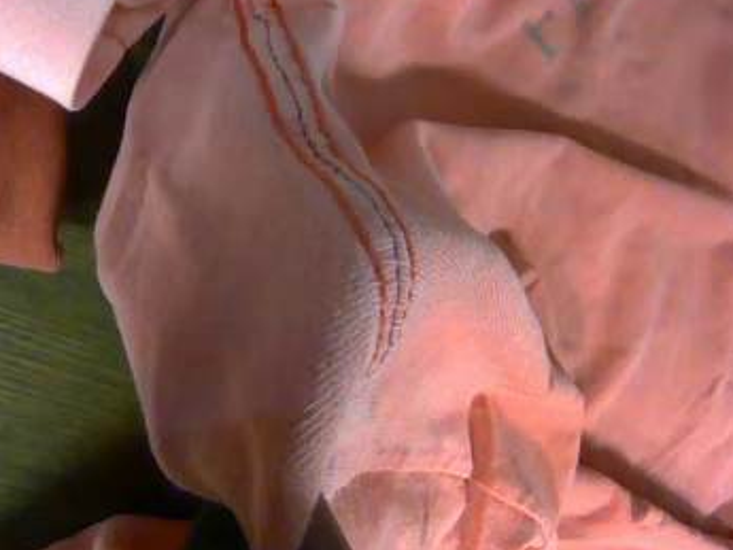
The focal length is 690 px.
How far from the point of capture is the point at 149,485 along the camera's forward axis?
0.20 m

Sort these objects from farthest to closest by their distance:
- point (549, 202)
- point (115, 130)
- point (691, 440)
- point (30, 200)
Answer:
point (691, 440)
point (549, 202)
point (115, 130)
point (30, 200)

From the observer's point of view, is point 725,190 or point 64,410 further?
point 725,190

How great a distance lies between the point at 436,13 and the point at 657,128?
0.10 metres

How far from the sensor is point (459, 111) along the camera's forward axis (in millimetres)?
215

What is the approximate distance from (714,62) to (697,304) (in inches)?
3.63

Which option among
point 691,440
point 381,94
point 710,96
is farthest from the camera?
point 691,440

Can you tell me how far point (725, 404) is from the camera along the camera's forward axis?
1.023ft

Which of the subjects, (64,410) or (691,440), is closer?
(64,410)

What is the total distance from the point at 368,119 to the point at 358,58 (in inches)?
0.71

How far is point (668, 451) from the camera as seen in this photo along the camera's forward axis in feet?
1.00

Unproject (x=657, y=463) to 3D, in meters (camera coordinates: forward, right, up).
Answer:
(0.303, 0.118, -0.078)

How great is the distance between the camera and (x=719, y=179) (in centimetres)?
26.6

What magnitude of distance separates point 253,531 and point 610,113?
0.21 m

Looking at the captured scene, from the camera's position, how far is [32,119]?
13.4 cm

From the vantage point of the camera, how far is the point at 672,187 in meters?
0.26

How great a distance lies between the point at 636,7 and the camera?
233 millimetres

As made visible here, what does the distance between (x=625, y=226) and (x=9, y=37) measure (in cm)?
21.9

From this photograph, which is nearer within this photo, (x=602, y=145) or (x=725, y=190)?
(x=602, y=145)

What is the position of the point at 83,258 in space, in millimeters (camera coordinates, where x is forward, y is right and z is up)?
(172, -74, 4)

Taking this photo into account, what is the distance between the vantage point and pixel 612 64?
0.23m

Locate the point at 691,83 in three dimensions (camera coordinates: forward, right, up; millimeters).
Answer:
(253, 111, 66)

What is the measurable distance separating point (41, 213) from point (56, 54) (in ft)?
0.18
